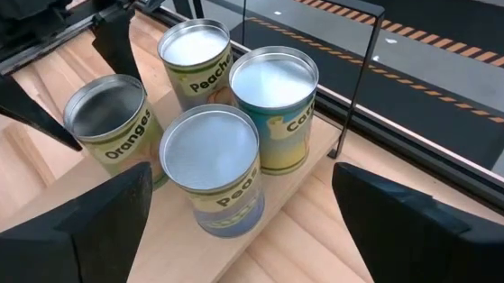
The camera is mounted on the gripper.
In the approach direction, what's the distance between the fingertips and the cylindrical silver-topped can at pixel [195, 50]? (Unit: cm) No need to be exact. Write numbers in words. seventeen centimetres
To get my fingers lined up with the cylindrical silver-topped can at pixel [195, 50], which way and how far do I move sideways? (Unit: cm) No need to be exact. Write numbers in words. three centimetres left
